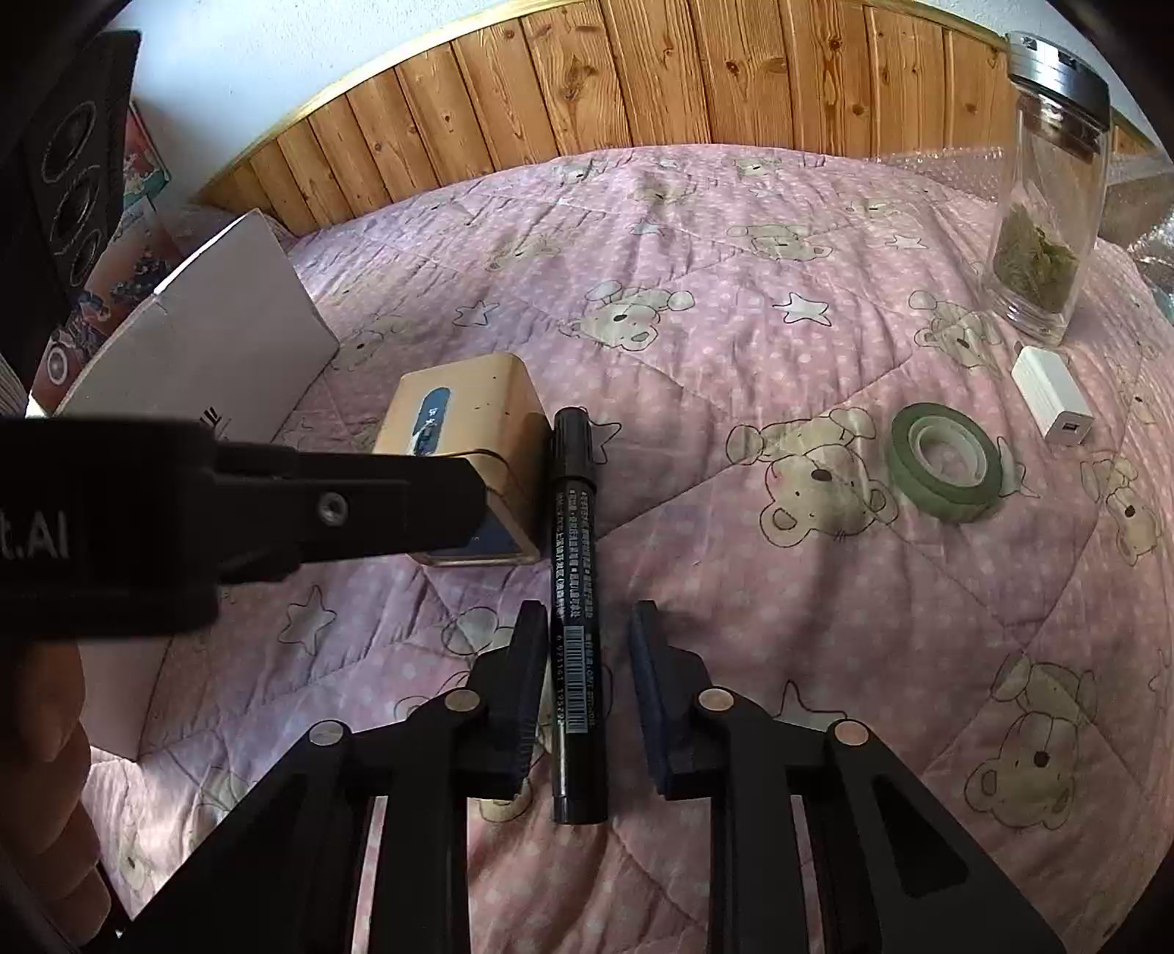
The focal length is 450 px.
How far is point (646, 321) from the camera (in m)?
0.204
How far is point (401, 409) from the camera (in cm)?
13.2
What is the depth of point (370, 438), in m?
0.200
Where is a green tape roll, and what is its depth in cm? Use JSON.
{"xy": [943, 463], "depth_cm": 12.4}
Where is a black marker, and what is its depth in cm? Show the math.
Position in the image: (577, 610)
Edge pixels: (551, 616), (598, 615)
Apparent size = sqrt((598 - 551)^2 + (616 - 615)^2) = 47 px
Real size: about 1.3 cm
Depth = focal length * real size / apparent size = 450 * 1.3 / 47 = 12.4 cm
